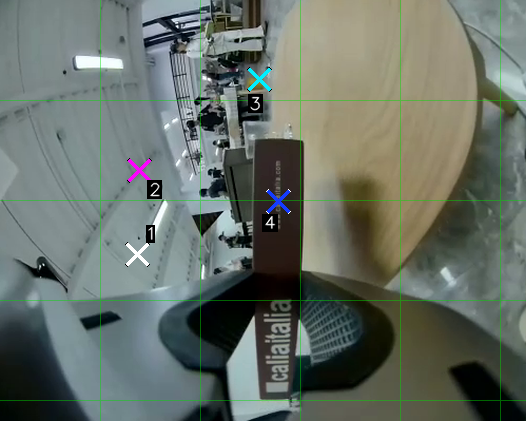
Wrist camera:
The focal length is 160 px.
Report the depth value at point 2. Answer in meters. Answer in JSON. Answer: {"answer_m": 2.73}
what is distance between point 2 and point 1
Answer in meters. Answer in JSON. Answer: {"answer_m": 1.60}
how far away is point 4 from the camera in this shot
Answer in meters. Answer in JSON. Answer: {"answer_m": 0.10}
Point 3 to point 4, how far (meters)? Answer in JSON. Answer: {"answer_m": 3.00}
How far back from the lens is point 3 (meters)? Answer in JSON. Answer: {"answer_m": 2.17}
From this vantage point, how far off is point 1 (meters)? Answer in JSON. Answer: {"answer_m": 2.47}
